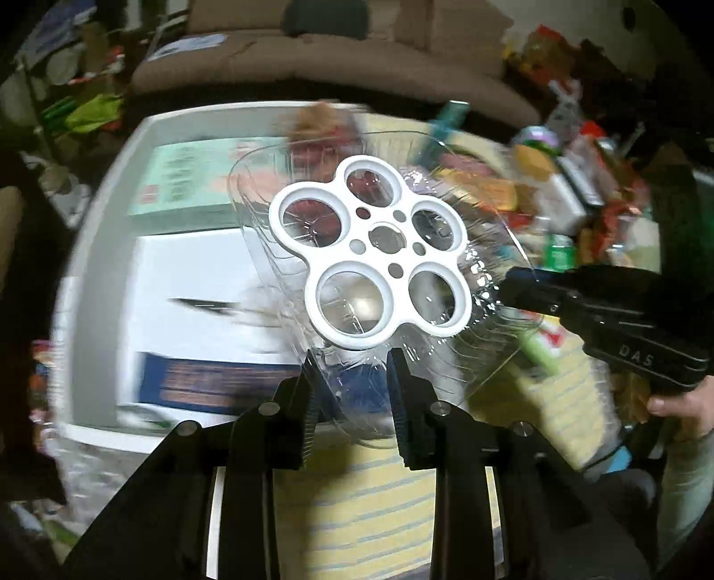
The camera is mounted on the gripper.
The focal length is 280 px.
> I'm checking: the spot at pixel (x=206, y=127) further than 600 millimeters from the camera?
no
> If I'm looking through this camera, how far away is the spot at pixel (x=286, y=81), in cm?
72.4 centimeters.
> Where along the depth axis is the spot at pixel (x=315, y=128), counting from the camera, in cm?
Estimated at 27.0 centimeters.
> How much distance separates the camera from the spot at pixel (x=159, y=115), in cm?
The depth is 25.0 centimeters.
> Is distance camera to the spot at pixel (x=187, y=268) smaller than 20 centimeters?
no
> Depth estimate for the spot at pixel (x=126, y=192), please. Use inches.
Estimated at 8.4 inches.
